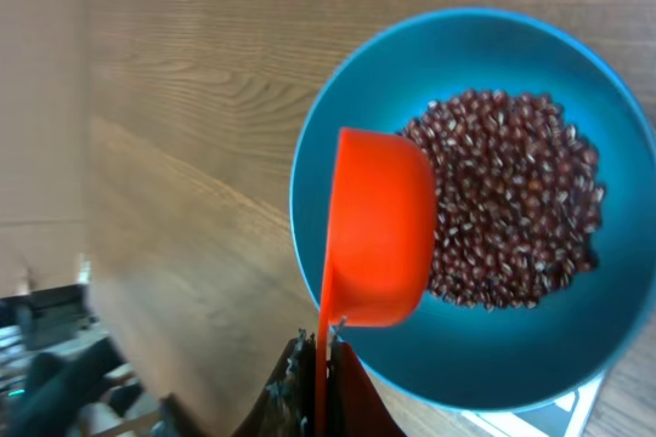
(1) how far to the scoop at (x=383, y=194) from gripper tips in each direction
Solution: right by 14 millimetres; up by 33 millimetres; forward by 25 millimetres
(2) Distance, please: fingertips to the blue bowl at (x=476, y=359).
Solution: 123 millimetres
